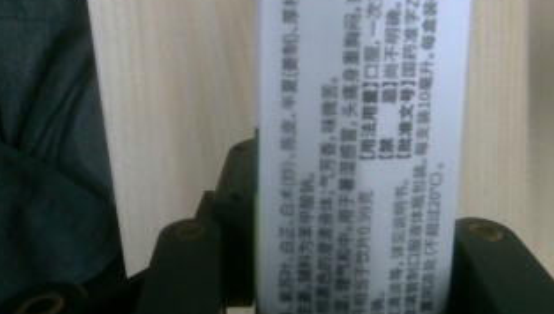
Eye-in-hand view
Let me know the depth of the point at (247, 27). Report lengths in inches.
5.3 in
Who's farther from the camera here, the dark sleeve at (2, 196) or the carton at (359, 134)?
The dark sleeve
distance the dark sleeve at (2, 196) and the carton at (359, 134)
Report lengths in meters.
0.225 m
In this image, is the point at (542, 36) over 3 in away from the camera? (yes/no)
Yes
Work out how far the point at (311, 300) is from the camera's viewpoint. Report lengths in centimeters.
6.5 cm
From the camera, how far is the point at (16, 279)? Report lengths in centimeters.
23.3 cm
